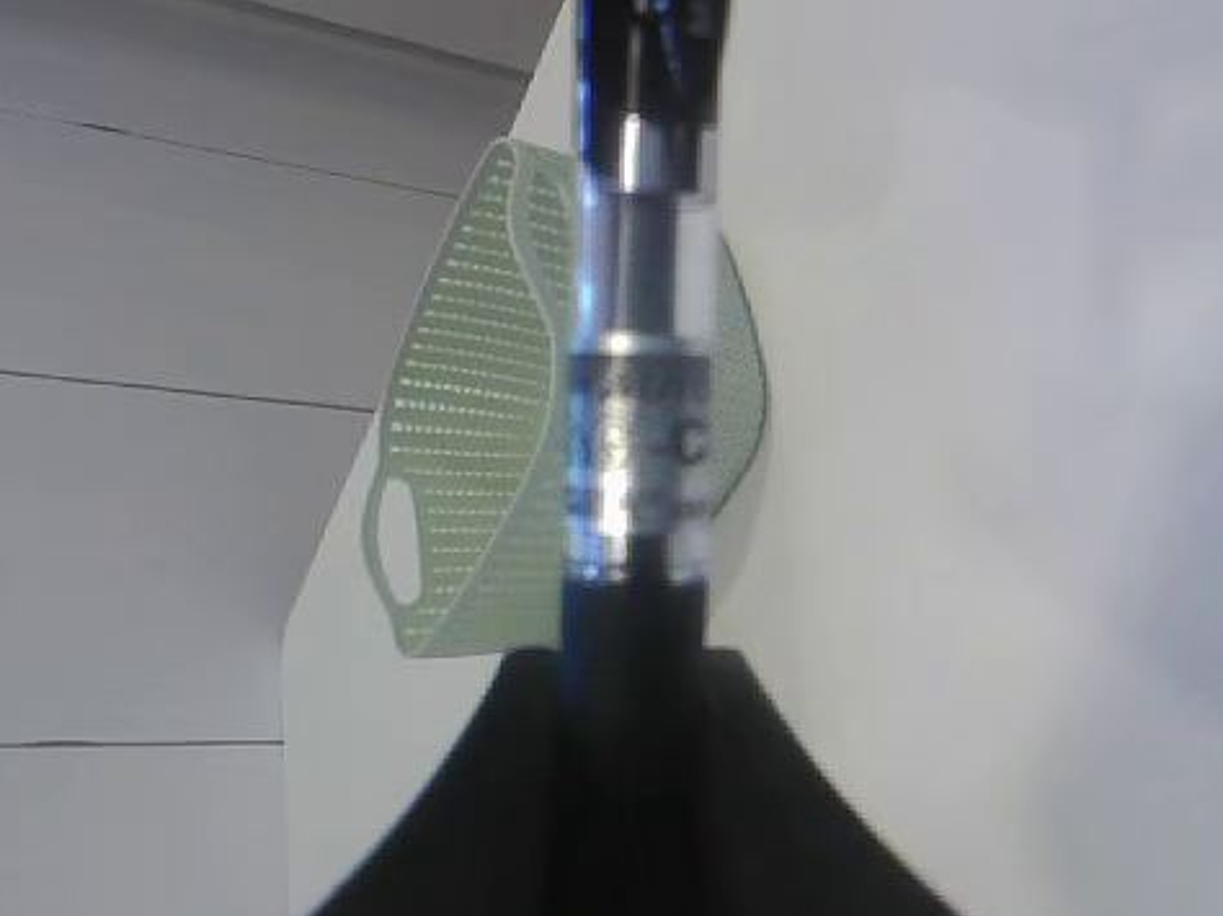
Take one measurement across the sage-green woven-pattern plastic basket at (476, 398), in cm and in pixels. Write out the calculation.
True size ~ 19.7 cm
Opposite edges: (457, 653), (478, 169)
Apparent size = sqrt((478 - 457)**2 + (653 - 169)**2) = 484 px
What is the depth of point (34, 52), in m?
1.52
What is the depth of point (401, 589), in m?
0.61
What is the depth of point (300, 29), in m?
1.73
